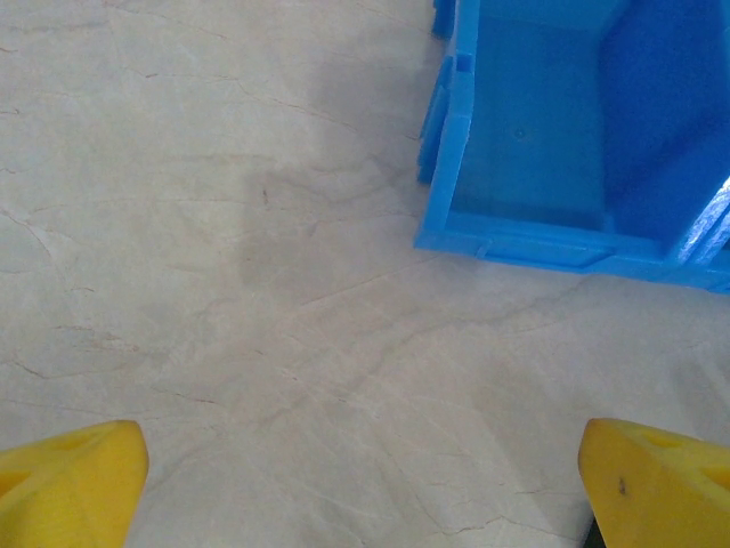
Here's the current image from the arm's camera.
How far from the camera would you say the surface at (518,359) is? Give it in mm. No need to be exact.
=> 289 mm
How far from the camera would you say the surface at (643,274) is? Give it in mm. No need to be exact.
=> 271 mm
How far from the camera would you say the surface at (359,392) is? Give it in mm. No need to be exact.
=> 278 mm
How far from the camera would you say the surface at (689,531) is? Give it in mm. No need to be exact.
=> 64 mm
